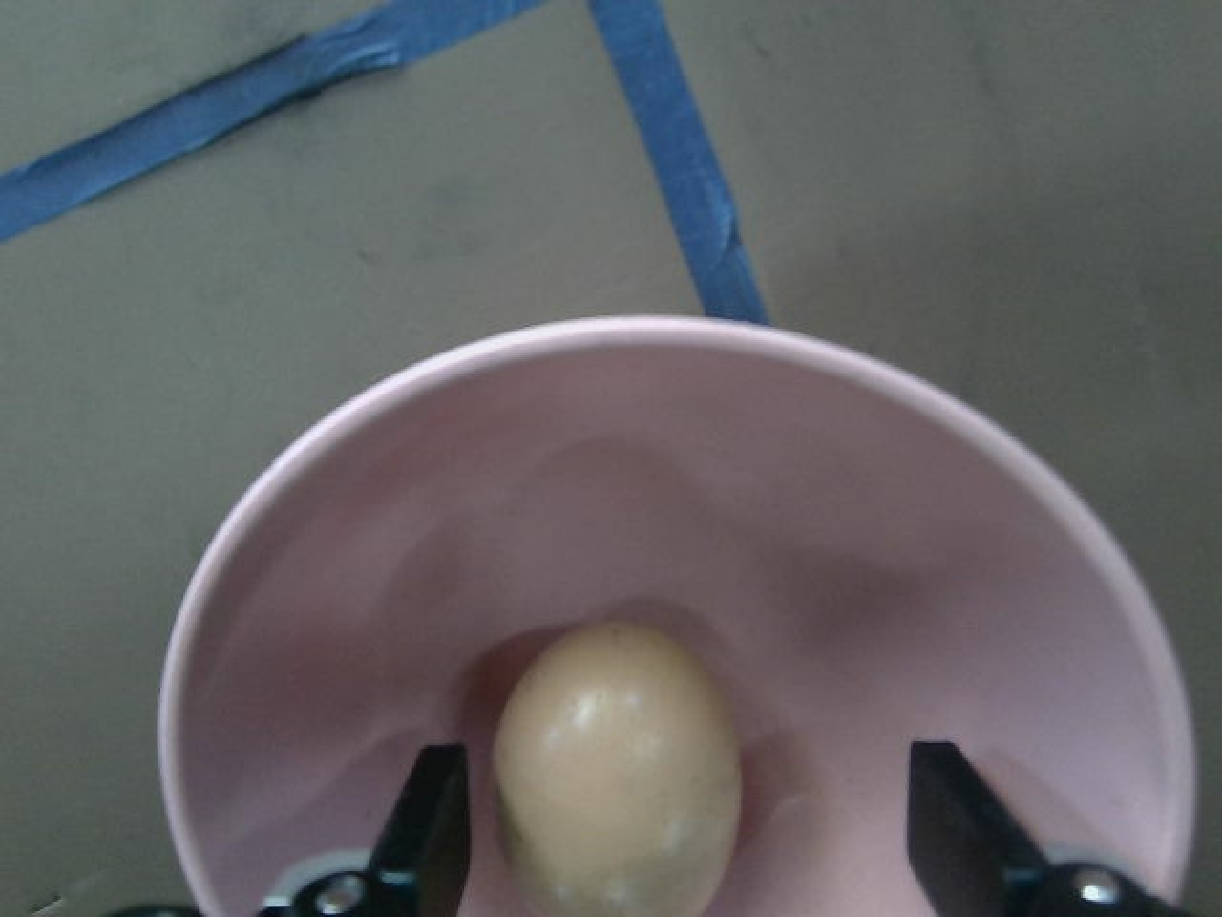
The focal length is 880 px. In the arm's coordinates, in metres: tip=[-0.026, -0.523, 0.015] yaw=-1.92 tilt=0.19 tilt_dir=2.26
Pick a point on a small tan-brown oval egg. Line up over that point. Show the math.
Small tan-brown oval egg: pixel (619, 776)
Spot straight below the gripper: (684, 778)
Error right in the image ≈ -0.009 m
Error up in the image ≈ 0.017 m
Image right, in the arm's axes = (cos(yaw), sin(yaw)) = (cos(-1.92), sin(-1.92)) = (-0.342, -0.940)
Image up, in the arm's axes = (-sin(yaw), cos(yaw)) = (0.940, -0.342)
Move = error right · image right + error up · image up = -0.009 · (-0.342, -0.940) + 0.017 · (0.940, -0.342) = (0.019, 0.003) m
Target = tip + move = (-0.026, -0.523) + (0.019, 0.003) = (-0.007, -0.520) m
Distance to move = √(0.019² + 0.003²) = 0.019 m
Lined up before the move (within 0.02 m)? 0.019 < 0.02, so yes
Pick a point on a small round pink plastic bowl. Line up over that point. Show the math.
Small round pink plastic bowl: pixel (867, 535)
Spot straight below the gripper: (684, 778)
Error right in the image ≈ 0.029 m
Error up in the image ≈ 0.048 m
Image right, in the arm's axes = (cos(yaw), sin(yaw)) = (cos(-1.92), sin(-1.92)) = (-0.342, -0.940)
Image up, in the arm's axes = (-sin(yaw), cos(yaw)) = (0.940, -0.342)
Move = error right · image right + error up · image up = 0.029 · (-0.342, -0.940) + 0.048 · (0.940, -0.342) = (0.035, -0.044) m
Target = tip + move = (-0.026, -0.523) + (0.035, -0.044) = (0.009, -0.567) m
Distance to move = √(0.035² + (-0.044)²) = 0.056 m
Lined up before the move (within 0.02 m)? 0.056 ≥ 0.02, so no
